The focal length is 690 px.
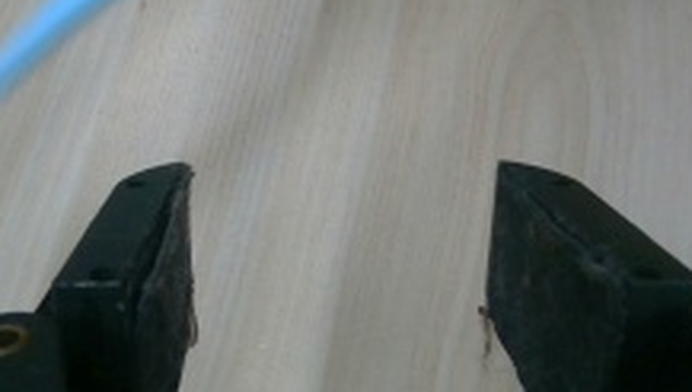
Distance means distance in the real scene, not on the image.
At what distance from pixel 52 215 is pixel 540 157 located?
0.14m

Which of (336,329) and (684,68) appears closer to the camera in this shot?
(336,329)

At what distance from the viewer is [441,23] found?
8.50 inches

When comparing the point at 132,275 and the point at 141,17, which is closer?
the point at 132,275

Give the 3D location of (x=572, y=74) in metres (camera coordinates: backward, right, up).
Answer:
(-0.213, 0.067, 0.037)

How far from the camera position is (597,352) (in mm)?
77

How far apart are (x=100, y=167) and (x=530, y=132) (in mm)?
126

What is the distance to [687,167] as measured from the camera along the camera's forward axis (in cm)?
20.6

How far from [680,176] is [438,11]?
0.09 metres

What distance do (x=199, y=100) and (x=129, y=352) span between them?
0.470 ft

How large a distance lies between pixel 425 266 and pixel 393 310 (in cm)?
1.5

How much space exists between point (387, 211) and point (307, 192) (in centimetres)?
2.3

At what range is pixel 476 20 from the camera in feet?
0.71

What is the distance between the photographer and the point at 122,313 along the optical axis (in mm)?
69

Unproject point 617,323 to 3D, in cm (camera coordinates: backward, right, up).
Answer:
(-7.4, 2.7, -1.3)

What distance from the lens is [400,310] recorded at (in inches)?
7.47

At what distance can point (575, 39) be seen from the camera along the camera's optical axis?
0.22 metres

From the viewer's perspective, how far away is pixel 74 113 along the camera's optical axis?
201mm

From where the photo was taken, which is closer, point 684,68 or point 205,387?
point 205,387

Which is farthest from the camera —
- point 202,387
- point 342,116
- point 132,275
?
point 342,116

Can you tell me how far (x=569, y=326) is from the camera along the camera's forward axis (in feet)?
0.27

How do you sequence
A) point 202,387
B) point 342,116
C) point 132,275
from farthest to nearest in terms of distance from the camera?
1. point 342,116
2. point 202,387
3. point 132,275

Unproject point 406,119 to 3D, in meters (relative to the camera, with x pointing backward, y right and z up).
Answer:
(-0.206, 0.017, 0.023)
